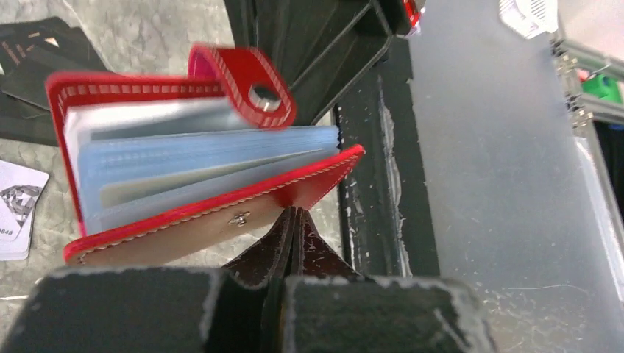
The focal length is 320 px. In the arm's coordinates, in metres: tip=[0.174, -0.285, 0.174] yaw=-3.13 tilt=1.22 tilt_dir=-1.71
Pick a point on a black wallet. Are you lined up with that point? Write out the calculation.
Black wallet: pixel (37, 51)
Where the gripper would land if lowered vertically: (238, 246)
Error right in the picture ≈ -0.183 m
Error up in the picture ≈ 0.152 m
Picture right, in the arm's axes = (cos(yaw), sin(yaw)) = (cos(-3.13), sin(-3.13)) = (-1.000, -0.012)
Picture up, in the arm's axes = (-sin(yaw), cos(yaw)) = (0.012, -1.000)
Move = error right × picture right + error up × picture up = -0.183 × (-1.000, -0.012) + 0.152 × (0.012, -1.000) = (0.185, -0.150) m
Goal = tip + move = (0.174, -0.285) + (0.185, -0.150) = (0.359, -0.435) m
Length of the move = √(0.185² + (-0.150)²) = 0.238 m
Lined up (within 0.02 m)? 0.238 ≥ 0.02, so no
